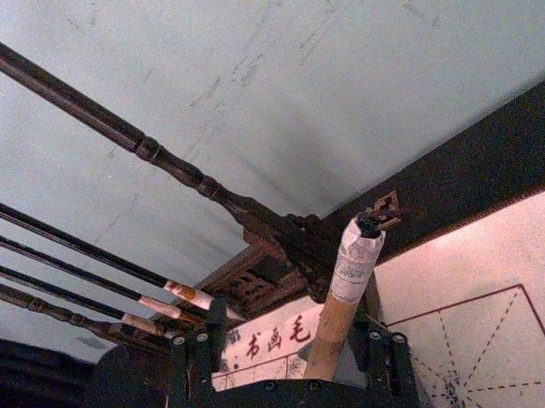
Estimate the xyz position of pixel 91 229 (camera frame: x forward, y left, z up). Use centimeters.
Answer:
(44.3, 23.8, -3.3)

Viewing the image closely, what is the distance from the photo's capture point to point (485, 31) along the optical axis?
0.233 m

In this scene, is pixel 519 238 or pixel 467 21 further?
pixel 467 21

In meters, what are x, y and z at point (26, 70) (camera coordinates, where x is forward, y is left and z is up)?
(0.157, 0.115, 0.063)

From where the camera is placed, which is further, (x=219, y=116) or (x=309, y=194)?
(x=309, y=194)

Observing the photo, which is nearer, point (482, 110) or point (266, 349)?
point (482, 110)

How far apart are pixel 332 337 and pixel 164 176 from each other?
274 mm

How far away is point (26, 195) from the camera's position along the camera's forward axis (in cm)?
40.1

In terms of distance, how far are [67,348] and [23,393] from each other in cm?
13.0

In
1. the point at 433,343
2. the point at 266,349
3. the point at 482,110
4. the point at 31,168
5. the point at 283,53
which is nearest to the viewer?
the point at 433,343

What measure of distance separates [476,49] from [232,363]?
374 mm

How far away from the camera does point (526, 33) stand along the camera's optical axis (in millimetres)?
232

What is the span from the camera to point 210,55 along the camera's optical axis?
0.259 metres

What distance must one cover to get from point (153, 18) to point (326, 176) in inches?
8.04

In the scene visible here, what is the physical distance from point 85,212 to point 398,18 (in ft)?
1.301

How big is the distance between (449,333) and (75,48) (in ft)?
1.114

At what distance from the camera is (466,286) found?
214 mm

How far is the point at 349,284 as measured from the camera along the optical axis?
128mm

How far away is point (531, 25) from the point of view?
22.8cm

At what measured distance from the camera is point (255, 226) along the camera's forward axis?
218 mm

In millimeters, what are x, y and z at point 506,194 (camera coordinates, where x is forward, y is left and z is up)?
(226, -160, 7)

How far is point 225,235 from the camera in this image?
0.432 m

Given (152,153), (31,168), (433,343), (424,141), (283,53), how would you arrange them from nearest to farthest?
1. (152,153)
2. (433,343)
3. (283,53)
4. (424,141)
5. (31,168)
